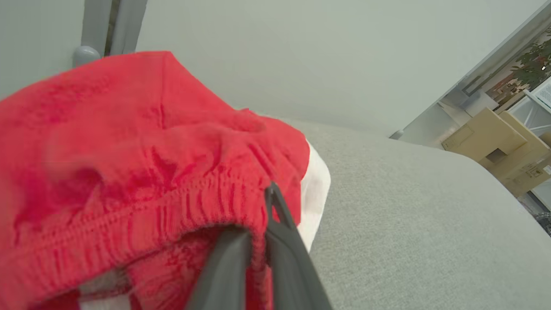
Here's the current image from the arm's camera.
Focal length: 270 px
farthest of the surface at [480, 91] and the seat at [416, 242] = the surface at [480, 91]
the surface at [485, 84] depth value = 369.9 cm
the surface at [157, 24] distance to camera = 42.6 cm
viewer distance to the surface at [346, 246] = 22.4 cm
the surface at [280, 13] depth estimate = 50.2 cm
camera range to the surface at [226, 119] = 13.5 cm
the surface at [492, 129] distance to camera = 195.7 cm
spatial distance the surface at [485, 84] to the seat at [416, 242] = 440.7 cm
